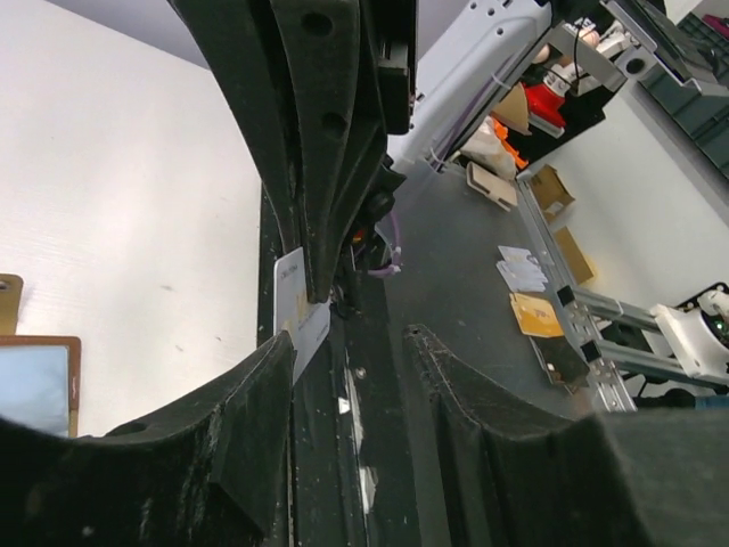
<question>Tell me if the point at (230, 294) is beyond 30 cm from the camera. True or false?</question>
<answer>true</answer>
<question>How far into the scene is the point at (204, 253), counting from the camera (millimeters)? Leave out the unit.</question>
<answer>454</answer>
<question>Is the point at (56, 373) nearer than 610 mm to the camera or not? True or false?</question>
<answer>true</answer>
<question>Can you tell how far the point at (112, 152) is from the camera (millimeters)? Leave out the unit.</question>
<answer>466</answer>
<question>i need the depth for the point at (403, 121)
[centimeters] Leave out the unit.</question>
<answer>18.6</answer>
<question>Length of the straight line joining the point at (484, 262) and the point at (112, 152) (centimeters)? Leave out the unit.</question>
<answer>54.1</answer>
